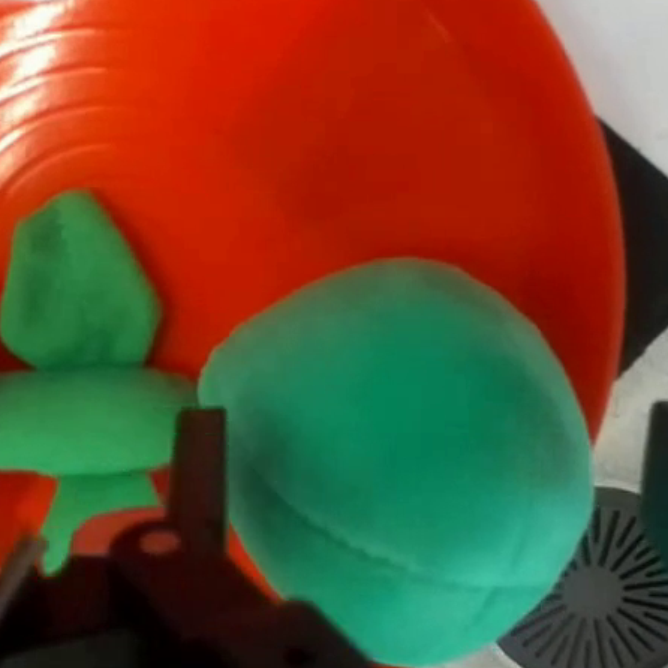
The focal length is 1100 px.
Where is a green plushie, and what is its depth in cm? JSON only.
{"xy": [409, 448], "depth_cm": 15.8}
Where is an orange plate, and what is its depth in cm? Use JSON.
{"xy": [156, 6], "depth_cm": 20.0}
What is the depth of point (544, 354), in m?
0.173
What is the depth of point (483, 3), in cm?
18.2
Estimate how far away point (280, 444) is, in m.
0.166
